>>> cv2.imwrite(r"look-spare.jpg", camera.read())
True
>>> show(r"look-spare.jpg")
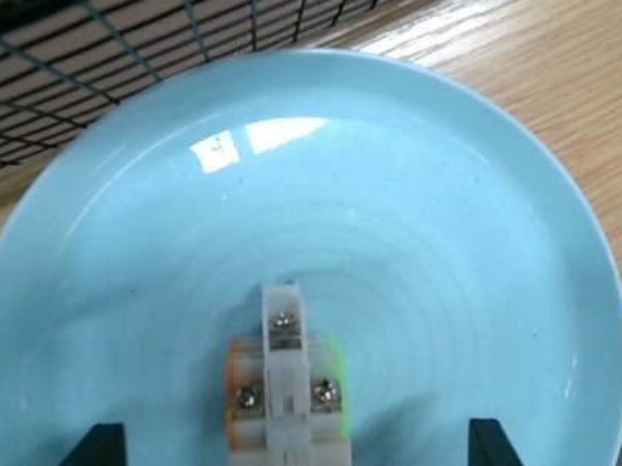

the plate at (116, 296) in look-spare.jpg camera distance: 17.4 centimetres
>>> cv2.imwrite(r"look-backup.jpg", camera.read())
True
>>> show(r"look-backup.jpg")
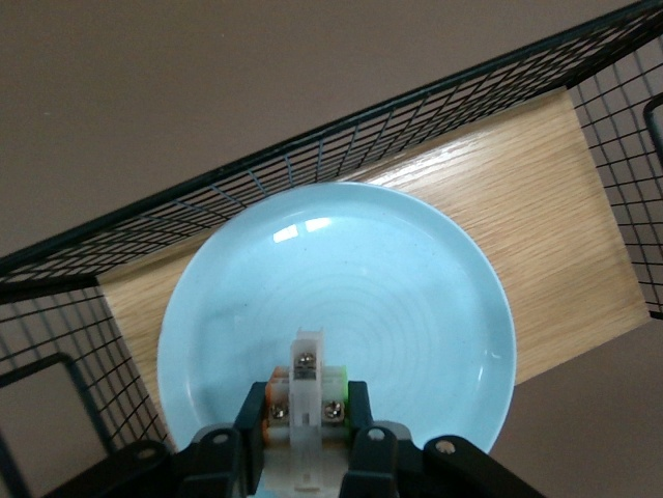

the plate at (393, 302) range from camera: 22.6 centimetres
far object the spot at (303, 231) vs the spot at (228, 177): The spot at (303, 231)
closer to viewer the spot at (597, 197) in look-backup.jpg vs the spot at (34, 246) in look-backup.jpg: The spot at (34, 246) in look-backup.jpg
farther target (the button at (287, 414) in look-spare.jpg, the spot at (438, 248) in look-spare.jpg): The spot at (438, 248) in look-spare.jpg
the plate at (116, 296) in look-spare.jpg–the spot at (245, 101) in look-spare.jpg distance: 6.6 centimetres
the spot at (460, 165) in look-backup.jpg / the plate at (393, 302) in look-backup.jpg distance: 8.8 centimetres
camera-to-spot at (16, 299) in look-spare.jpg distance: 16.3 centimetres
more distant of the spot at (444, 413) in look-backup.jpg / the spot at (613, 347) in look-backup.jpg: The spot at (613, 347) in look-backup.jpg
